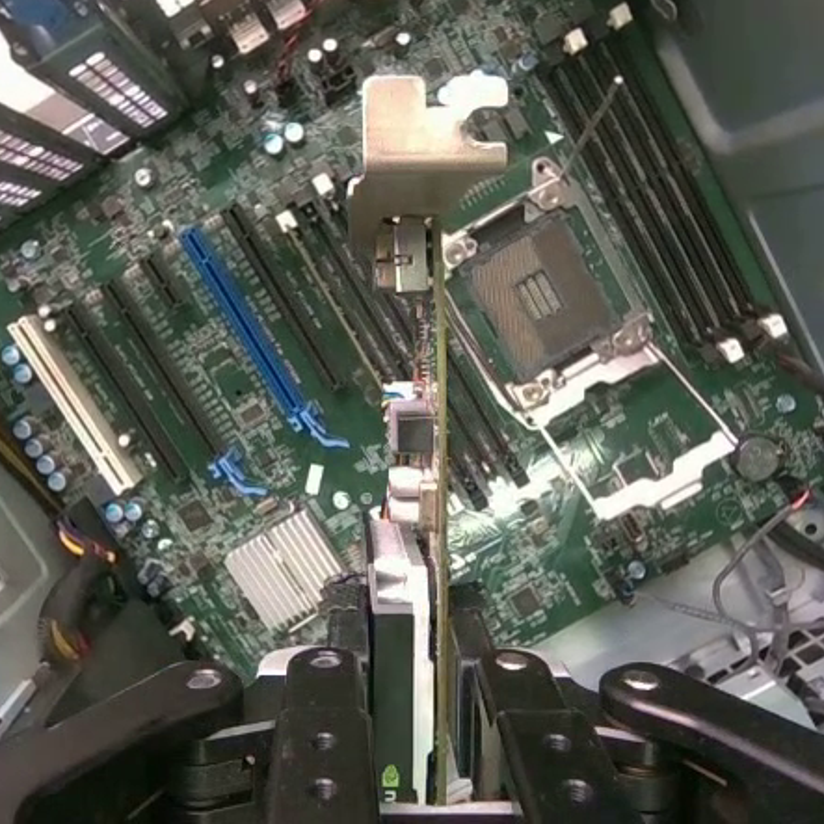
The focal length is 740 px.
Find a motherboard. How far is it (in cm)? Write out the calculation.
Position in the image: (190, 298)
Endpoints: (215, 58), (586, 614)
Span in the image = √((586 − 215)² + (614 − 58)²) = 668 px
Actual span ≈ 29.6 cm
Depth = focal length × actual span ÷ span in the image = 740 × 29.6 ÷ 668 = 32.8 cm
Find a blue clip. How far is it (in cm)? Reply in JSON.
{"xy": [224, 465], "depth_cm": 31.6}
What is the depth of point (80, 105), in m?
0.24
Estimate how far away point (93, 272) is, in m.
0.32
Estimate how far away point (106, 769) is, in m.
0.09
